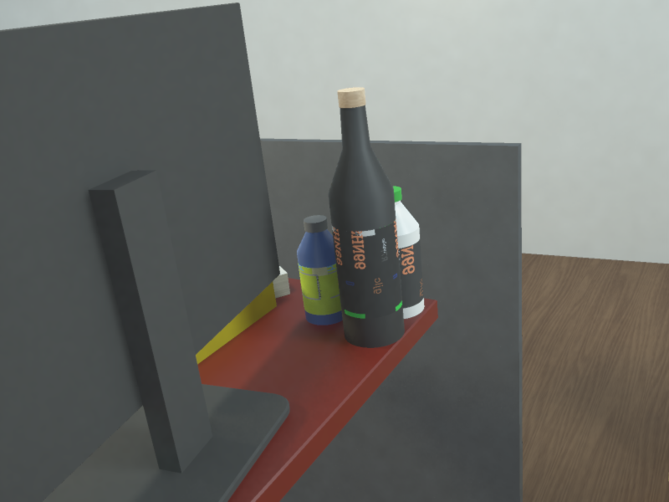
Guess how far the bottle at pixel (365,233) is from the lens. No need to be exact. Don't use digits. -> Seventy-four centimetres
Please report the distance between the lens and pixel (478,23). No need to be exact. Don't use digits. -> Two hundred ninety-six centimetres
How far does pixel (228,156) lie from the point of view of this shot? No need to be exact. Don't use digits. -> Seventy-one centimetres
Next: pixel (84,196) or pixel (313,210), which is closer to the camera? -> Pixel (84,196)
